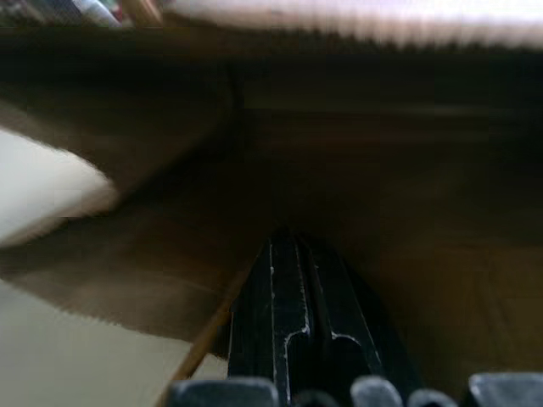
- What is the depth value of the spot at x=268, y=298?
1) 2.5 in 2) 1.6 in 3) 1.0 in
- 1) 2.5 in
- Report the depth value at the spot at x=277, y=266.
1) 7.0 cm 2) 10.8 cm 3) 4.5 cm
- 1) 7.0 cm
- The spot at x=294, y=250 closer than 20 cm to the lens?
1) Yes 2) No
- 1) Yes
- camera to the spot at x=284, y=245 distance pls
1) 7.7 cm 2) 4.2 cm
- 1) 7.7 cm
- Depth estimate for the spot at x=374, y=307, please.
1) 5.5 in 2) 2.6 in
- 2) 2.6 in
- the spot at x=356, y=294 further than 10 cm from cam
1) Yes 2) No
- 2) No
